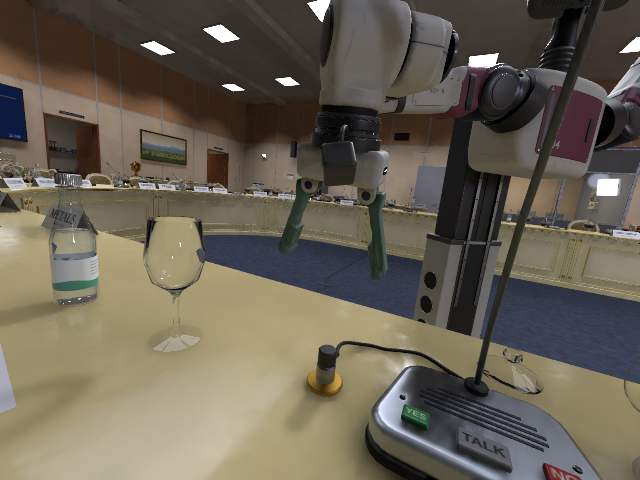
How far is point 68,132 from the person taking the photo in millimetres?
9576

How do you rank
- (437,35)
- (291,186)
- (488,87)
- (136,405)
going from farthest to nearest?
1. (291,186)
2. (488,87)
3. (136,405)
4. (437,35)

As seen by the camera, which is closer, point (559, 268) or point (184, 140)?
point (559, 268)

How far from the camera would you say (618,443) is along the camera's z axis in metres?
0.265

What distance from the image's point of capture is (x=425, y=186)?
8554mm

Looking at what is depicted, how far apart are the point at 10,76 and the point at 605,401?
9620 mm

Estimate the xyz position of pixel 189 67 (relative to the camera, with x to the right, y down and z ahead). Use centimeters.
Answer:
(-414.1, -547.4, 844.6)

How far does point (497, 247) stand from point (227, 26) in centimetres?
756.8

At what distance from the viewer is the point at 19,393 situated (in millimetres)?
256

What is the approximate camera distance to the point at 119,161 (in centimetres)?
783.4

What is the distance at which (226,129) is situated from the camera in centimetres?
1109.8

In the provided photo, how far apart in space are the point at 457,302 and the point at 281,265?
2713 mm

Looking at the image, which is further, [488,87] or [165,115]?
[165,115]

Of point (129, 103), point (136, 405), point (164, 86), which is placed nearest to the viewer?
point (136, 405)

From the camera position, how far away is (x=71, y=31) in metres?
6.473

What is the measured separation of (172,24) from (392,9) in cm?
837.6

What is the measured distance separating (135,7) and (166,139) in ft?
12.607

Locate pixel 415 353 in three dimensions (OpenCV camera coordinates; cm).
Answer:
(13.6, 16.2, 38.0)

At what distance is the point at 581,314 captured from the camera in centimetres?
268.7

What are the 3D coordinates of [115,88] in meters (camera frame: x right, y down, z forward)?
(-5.726, -4.242, 7.452)

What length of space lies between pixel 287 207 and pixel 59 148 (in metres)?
9.958

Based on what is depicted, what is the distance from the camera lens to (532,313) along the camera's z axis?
101.97 inches

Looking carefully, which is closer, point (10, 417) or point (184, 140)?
point (10, 417)
